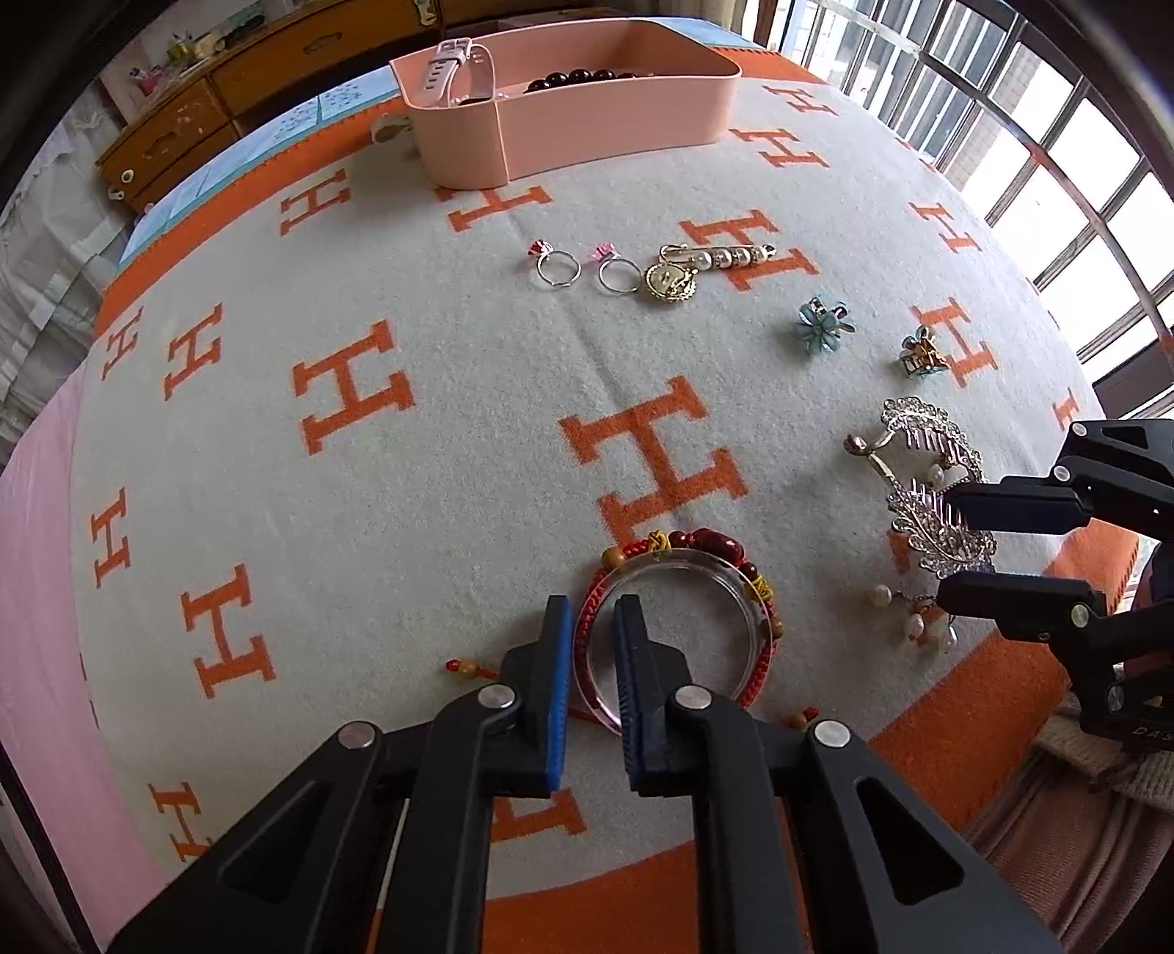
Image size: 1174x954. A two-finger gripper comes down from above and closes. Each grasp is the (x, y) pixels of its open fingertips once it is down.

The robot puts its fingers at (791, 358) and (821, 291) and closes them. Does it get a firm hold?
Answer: Yes

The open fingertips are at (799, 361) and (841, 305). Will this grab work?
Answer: Yes

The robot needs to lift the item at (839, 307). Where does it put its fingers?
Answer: [[790, 371], [847, 297]]

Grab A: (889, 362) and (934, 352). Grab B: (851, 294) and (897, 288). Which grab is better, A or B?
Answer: A

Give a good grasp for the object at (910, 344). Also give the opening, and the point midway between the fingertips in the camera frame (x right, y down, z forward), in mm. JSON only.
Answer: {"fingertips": [[883, 322], [946, 404]], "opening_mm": 43, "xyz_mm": [138, -56, 144]}

